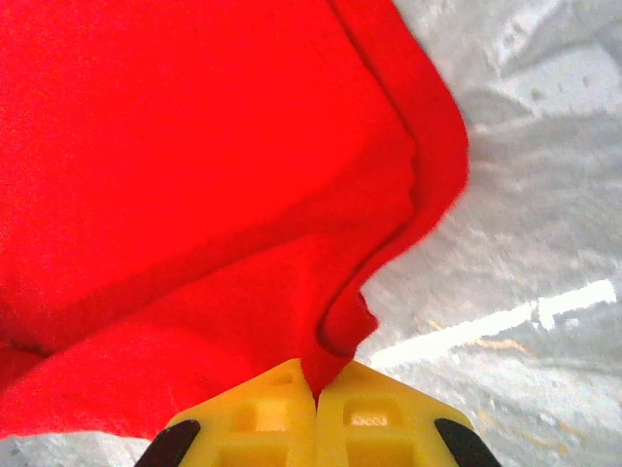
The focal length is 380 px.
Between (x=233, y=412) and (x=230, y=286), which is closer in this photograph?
(x=233, y=412)

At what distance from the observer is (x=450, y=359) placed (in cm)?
16.8

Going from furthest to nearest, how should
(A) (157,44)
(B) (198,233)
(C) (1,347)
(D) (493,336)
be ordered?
(C) (1,347)
(B) (198,233)
(A) (157,44)
(D) (493,336)

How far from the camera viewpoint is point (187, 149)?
0.19 m

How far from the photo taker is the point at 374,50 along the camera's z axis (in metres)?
0.14

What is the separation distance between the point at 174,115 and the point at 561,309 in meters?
0.19

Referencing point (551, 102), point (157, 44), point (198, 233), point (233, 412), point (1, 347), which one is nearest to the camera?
point (233, 412)

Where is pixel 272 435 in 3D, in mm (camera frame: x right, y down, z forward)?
(-6, 32, 60)

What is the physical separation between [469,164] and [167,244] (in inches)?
6.56

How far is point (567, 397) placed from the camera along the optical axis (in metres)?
0.15

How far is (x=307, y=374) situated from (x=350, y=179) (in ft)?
0.33

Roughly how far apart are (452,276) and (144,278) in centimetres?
18.2

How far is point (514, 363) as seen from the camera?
0.15 meters

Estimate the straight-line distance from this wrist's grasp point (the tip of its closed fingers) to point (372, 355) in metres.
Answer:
0.10

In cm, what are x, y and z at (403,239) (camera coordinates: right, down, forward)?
(3.9, 0.2, 16.1)

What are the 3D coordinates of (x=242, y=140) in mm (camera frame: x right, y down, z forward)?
(-33, -44, 180)

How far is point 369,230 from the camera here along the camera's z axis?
0.17m

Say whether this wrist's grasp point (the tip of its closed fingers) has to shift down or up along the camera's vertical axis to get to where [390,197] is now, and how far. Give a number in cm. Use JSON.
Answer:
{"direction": "up", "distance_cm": 5.1}

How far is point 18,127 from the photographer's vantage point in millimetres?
235

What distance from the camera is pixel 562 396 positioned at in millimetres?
148

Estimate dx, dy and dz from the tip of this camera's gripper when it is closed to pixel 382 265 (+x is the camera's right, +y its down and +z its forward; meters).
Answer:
(0.030, -0.022, 0.075)

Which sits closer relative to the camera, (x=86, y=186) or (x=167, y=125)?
(x=167, y=125)

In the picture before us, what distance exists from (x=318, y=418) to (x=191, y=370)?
0.19m

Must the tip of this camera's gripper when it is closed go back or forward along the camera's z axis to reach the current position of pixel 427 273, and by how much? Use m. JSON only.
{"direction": "forward", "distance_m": 0.068}

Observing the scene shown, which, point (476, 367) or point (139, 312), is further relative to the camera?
point (139, 312)

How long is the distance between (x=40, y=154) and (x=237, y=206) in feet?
0.48

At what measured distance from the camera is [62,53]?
0.20m
